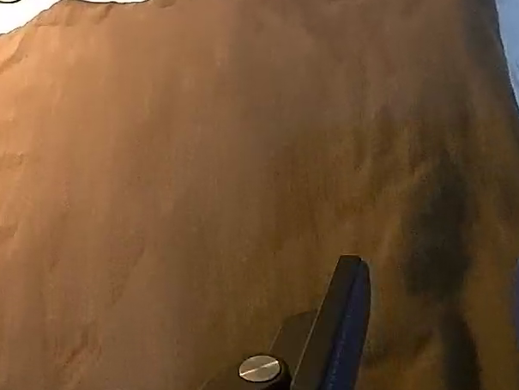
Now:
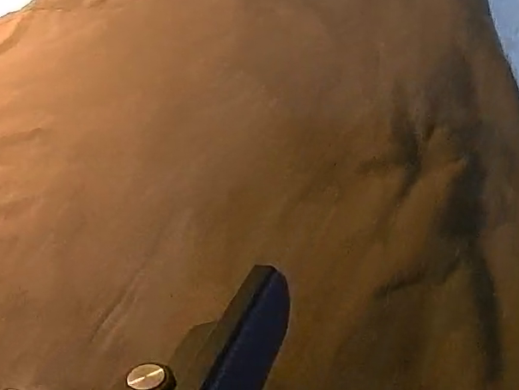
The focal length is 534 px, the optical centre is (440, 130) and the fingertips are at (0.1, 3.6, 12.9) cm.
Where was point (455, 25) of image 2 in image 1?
[456, 41]
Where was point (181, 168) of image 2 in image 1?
[161, 199]
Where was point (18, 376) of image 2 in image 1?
out of view
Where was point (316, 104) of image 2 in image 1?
[302, 130]
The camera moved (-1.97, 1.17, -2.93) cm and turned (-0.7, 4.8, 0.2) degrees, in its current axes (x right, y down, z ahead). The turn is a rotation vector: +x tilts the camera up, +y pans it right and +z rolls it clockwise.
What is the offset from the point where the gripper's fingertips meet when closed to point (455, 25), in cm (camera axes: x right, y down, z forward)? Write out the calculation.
Match in image 1: (456, 41)
Lens distortion: small
Corrected for the turn = (456, 41) rotated by (0.7, -4.8, -0.2) degrees = (411, 34)
Parallax in x = 411 - 455 = -44 px
Pixels from centre = 411 - 440 = -29 px
Depth = (focal length * move right - pixels from centre * move ahead) / parallax = (534 * (-1.97) - (-29) * (-2.93)) / (-44) = (-1051.98 - 84.97) / (-44) = -1136.95 / (-44) = 25.8 cm
Right of the camera = (x - centre x) * depth / focal length = (455 - 440) * 25.8 / 534 = 0.7 cm
Down from the camera = (y - centre y) * depth / focal length = (25 - 130) * 25.8 / 534 = -5.1 cm
Offset = (right, down, depth) - fingertips = (0.7, -5.1, 25.8) - (0.1, 3.6, 12.9) = (0.6, -8.7, 12.9) cm
Between the fingers? no
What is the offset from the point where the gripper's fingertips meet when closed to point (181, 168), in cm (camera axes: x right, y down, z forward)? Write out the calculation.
Match in image 1: (161, 199)
Lens distortion: too large to triangulate
Depth by eye ≈ 21.7 cm
Right of the camera ≈ -11.5 cm
Down from the camera ≈ 1.7 cm
Offset = (right, down, depth) - fingertips = (-11.5, 1.7, 21.7) - (0.1, 3.6, 12.9) = (-11.6, -1.9, 8.8) cm
Between the fingers? no
